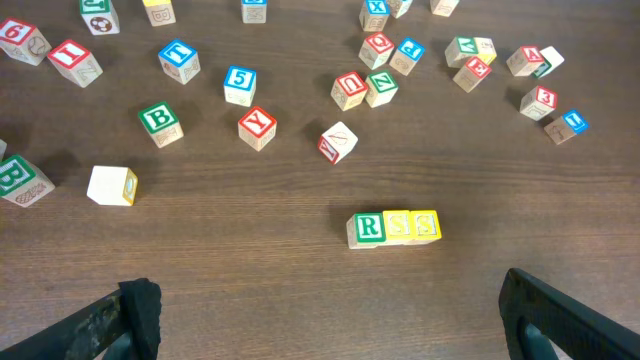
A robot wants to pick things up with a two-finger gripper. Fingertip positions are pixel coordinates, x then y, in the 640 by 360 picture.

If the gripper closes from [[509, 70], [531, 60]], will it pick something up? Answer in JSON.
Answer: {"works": false, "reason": "finger_hits_object"}

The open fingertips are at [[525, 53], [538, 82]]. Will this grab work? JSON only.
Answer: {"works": true}

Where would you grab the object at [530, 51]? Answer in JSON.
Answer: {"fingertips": [[513, 49], [552, 80]]}

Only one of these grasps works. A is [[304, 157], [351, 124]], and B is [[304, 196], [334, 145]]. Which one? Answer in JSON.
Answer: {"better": "A", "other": "finger_hits_object"}

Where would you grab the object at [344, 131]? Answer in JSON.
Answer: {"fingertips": [[318, 131], [352, 164]]}

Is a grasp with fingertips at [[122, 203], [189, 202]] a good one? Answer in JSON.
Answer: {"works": false, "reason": "finger_hits_object"}

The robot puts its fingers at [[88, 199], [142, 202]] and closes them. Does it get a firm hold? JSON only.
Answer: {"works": true}

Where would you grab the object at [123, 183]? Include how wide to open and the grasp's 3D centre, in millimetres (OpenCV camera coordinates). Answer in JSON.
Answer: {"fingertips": [[75, 188], [159, 192]], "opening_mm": 76, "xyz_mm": [-197, 10, 316]}

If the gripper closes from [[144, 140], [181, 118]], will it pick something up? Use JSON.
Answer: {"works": true}

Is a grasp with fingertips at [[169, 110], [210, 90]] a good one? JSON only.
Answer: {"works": false, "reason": "finger_hits_object"}

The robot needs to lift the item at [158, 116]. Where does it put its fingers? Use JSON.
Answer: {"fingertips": [[140, 140], [185, 118]]}

